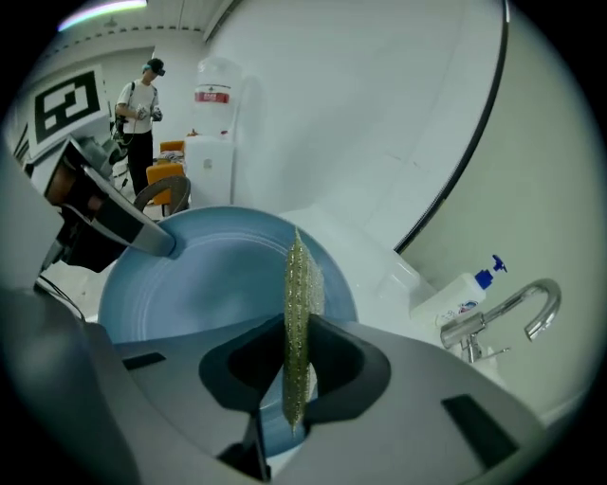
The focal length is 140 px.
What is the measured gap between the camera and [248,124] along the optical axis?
62.3 centimetres

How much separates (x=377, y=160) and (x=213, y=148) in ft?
2.84

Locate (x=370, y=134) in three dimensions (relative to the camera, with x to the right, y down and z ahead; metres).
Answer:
(0.170, -0.266, 0.277)

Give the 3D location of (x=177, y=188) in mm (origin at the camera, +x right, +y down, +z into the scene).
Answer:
(-626, -283, 569)

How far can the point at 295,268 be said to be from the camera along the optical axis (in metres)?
0.10

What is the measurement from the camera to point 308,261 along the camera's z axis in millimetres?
106

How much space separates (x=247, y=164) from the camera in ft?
2.38

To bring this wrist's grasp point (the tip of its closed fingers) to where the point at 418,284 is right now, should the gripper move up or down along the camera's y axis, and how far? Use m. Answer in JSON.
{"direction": "down", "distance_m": 0.048}

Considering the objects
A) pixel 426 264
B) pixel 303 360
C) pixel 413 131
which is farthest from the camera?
pixel 426 264

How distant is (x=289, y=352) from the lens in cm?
8.8

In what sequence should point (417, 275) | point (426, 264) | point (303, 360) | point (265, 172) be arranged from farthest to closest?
point (265, 172) > point (426, 264) > point (417, 275) > point (303, 360)

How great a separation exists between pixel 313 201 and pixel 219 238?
0.38m

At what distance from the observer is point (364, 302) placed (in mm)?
259

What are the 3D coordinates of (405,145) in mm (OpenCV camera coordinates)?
(228, -213, 233)

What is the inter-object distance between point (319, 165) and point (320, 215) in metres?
0.16

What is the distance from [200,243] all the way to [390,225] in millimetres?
374

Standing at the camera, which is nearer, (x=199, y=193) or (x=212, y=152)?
(x=212, y=152)

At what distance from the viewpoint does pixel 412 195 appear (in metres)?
0.26

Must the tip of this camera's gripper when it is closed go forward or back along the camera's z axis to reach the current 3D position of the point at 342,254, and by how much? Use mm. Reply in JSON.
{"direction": "forward", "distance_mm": 239}

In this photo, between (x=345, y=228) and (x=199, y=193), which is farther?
(x=199, y=193)

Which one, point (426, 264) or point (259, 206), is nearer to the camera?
point (426, 264)

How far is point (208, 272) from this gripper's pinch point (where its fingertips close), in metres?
0.10

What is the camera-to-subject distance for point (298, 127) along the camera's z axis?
16.46 inches

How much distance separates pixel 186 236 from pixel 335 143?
41.7 centimetres

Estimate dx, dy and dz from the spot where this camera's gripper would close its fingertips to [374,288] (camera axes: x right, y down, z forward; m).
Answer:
(0.169, 0.047, 0.180)

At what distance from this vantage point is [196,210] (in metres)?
0.13

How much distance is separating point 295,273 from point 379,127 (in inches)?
15.09
